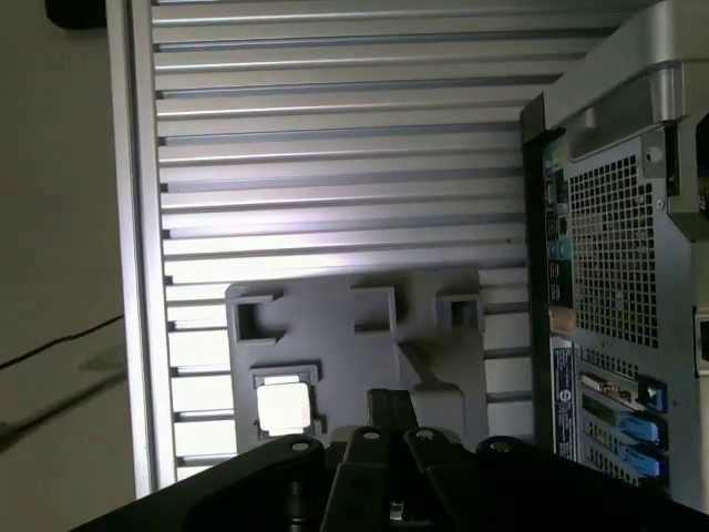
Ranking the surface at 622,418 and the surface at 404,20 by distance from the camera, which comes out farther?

The surface at 404,20

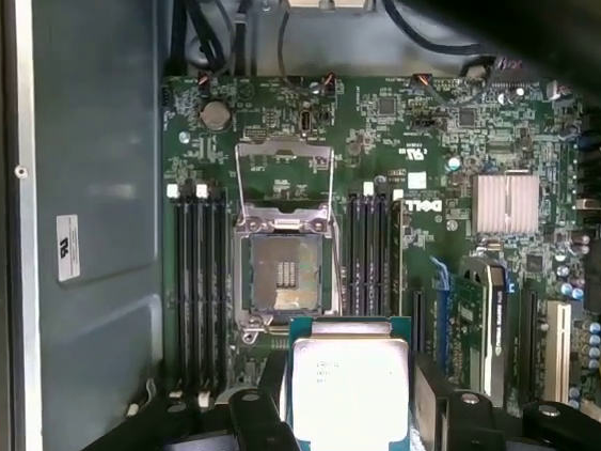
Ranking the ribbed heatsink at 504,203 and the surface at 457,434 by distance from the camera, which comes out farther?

The ribbed heatsink at 504,203

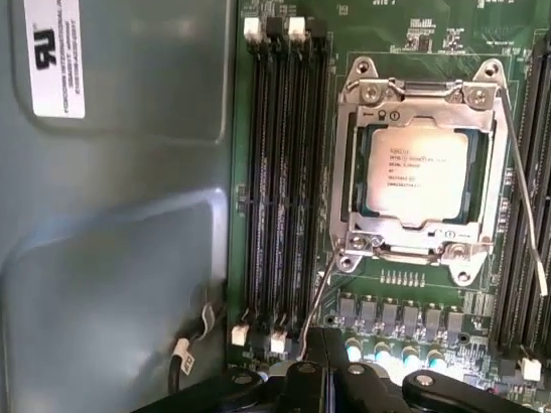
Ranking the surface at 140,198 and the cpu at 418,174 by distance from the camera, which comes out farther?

The cpu at 418,174

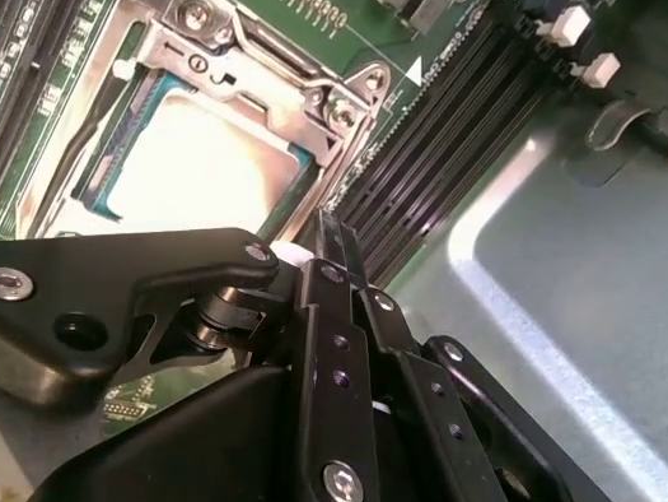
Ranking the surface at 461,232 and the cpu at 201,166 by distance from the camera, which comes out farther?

The surface at 461,232

